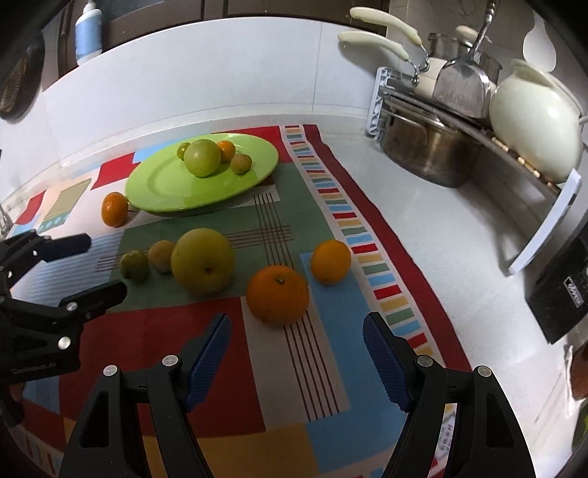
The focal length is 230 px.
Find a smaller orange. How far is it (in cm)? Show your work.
Location: (331, 256)
Endpoints: (320, 283), (340, 242)
Apparent size = √((340 − 320)² + (283 − 242)²) = 46 px
Real size ≈ 3.5 cm
Depth = focal length × real size ÷ apparent size = 230 × 3.5 ÷ 46 = 17.5 cm
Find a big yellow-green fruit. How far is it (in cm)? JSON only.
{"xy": [203, 256], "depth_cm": 13.8}
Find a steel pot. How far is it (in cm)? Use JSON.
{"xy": [431, 150], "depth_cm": 29.0}
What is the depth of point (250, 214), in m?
0.231
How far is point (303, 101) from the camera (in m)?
0.375
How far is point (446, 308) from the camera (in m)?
0.170
